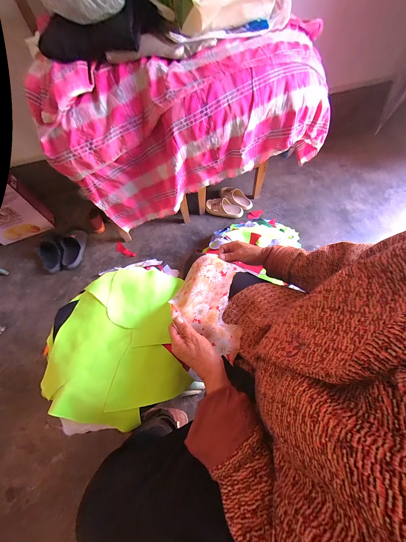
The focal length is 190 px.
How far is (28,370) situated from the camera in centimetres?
78.0

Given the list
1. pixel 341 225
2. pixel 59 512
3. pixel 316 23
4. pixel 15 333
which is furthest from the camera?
pixel 341 225

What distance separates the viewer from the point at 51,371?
0.385m

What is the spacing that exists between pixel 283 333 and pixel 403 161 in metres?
1.762

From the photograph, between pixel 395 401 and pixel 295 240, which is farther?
pixel 295 240

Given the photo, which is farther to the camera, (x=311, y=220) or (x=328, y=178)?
(x=328, y=178)

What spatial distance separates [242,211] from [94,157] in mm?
741

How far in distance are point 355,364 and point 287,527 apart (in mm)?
169

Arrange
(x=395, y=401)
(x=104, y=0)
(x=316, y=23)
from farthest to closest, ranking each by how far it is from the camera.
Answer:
(x=316, y=23) → (x=104, y=0) → (x=395, y=401)

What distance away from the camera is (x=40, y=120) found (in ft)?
1.966

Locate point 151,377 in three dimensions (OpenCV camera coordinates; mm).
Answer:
(-97, 200, 363)

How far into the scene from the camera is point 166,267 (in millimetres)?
976

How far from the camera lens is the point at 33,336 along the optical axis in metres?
0.837

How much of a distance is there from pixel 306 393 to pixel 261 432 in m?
0.133

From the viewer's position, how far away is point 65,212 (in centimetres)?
114.7

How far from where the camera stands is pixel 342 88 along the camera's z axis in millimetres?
1219

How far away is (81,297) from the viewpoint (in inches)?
18.38

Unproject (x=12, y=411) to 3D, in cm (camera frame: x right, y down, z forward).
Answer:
(-70.9, 52.5, 71.8)

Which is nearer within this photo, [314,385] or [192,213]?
[314,385]

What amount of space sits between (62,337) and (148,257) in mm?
628

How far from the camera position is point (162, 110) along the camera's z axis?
24.06 inches

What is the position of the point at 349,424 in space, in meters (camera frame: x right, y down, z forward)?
(0.109, 0.114, 0.143)

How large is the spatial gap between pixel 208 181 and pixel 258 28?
1.548 feet
